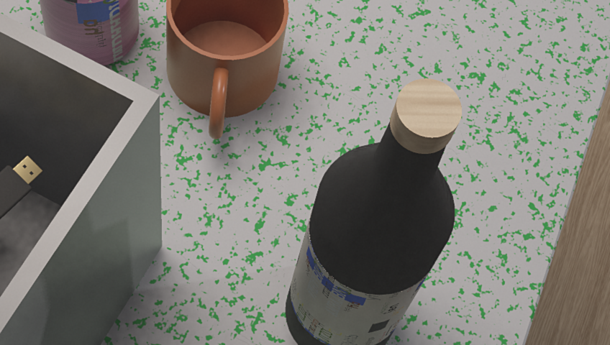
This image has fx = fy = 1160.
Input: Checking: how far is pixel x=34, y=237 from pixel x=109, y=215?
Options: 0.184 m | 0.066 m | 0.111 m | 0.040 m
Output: 0.184 m
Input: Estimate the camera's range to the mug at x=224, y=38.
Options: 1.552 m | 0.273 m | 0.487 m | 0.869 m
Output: 0.869 m
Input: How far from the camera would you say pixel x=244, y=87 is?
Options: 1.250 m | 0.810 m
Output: 0.810 m
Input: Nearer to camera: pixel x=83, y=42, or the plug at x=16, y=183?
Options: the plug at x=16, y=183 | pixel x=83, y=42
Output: the plug at x=16, y=183
